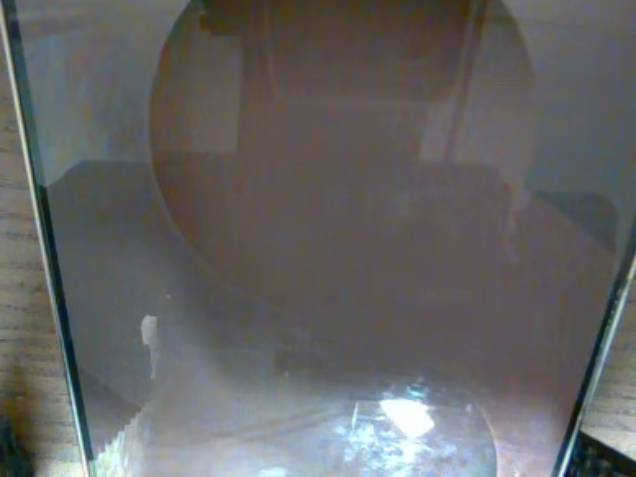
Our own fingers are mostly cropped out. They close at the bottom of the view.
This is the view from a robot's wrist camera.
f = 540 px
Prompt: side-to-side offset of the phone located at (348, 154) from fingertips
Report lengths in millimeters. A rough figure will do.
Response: Right by 8 mm

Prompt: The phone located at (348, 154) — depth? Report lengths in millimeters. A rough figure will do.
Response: About 65 mm

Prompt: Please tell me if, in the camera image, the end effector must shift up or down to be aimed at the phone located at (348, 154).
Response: Up

